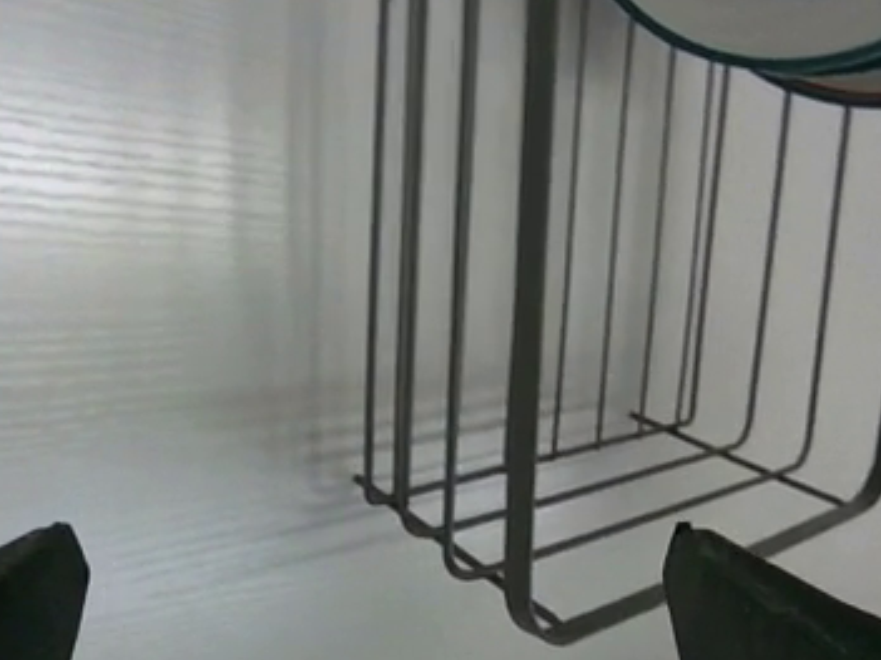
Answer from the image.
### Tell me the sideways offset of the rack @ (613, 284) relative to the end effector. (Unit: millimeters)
Right: 102mm

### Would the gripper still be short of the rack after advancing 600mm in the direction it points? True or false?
False

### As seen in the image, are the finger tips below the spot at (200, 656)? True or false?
False

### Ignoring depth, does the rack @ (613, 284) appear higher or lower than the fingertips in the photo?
Higher

